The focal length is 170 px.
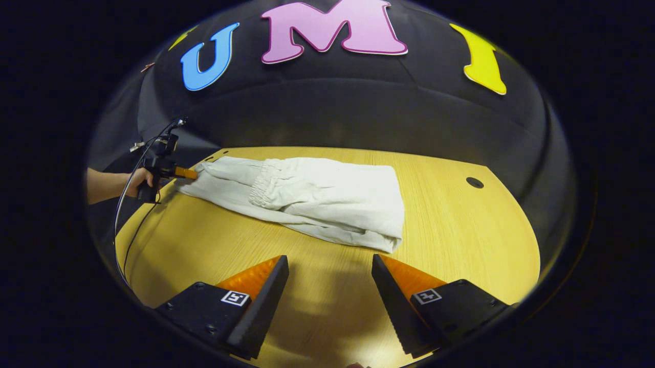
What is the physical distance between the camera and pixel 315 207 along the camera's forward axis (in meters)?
0.227

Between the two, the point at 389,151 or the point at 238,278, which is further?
the point at 389,151

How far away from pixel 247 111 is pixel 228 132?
15.9cm

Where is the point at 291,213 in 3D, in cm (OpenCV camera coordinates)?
(-5.6, 4.4, 24.1)

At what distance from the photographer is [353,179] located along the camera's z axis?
28.0 centimetres

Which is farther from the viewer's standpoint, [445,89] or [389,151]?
[389,151]

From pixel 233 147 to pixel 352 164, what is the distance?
0.558 meters

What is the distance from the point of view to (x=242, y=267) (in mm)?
178

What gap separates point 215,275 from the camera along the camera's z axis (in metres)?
0.161

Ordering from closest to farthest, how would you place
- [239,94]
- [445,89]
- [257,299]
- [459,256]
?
[257,299]
[459,256]
[445,89]
[239,94]

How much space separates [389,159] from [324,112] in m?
0.227

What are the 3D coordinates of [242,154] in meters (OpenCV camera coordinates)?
(-0.318, -0.143, 0.530)

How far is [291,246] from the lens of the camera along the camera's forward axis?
210mm

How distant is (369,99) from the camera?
0.340 metres

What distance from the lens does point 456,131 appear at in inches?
12.57

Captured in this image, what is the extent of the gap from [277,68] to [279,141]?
0.920 ft

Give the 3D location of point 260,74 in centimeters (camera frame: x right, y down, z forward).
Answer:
(-19.6, -36.8, 32.7)

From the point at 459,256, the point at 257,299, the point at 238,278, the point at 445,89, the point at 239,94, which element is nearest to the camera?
the point at 257,299

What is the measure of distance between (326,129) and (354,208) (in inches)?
12.56

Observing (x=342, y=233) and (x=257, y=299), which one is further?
(x=342, y=233)

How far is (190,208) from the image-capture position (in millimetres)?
295

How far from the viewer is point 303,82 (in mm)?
337

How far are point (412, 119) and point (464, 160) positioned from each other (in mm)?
233
